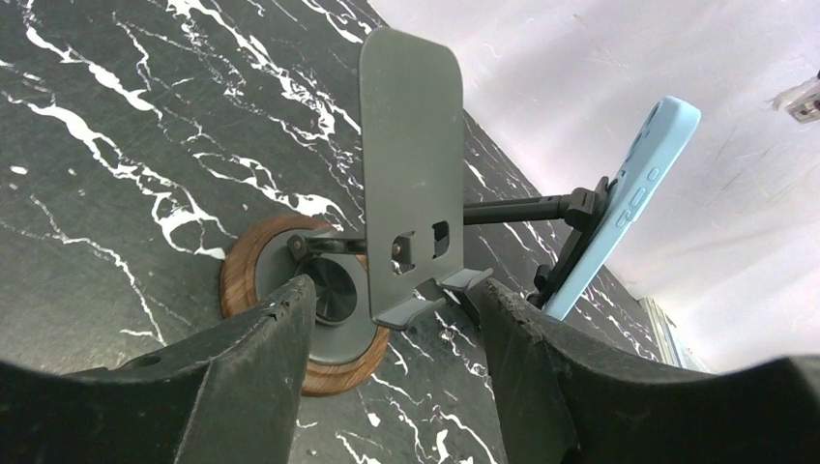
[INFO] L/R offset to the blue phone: 0.140 m right.
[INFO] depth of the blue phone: 0.209 m.
